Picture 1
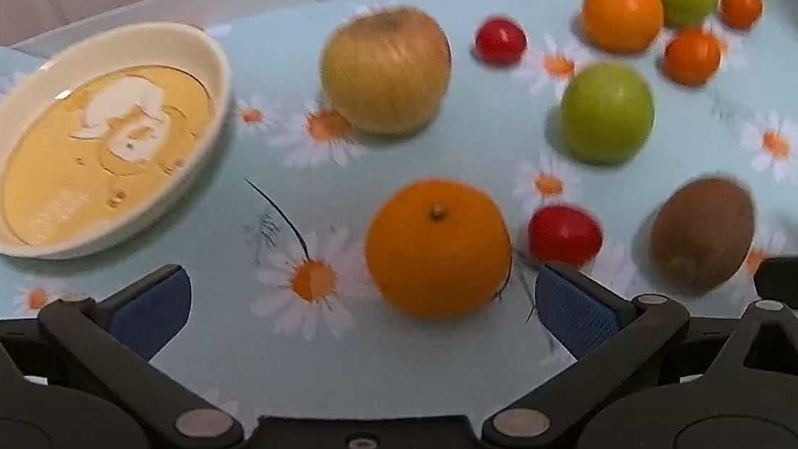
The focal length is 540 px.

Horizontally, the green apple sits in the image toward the right.
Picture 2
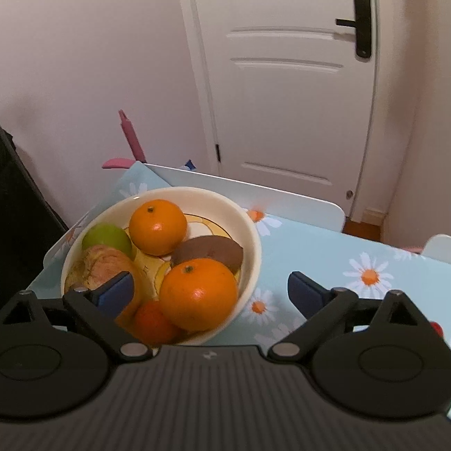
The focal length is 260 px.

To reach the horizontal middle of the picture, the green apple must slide right.
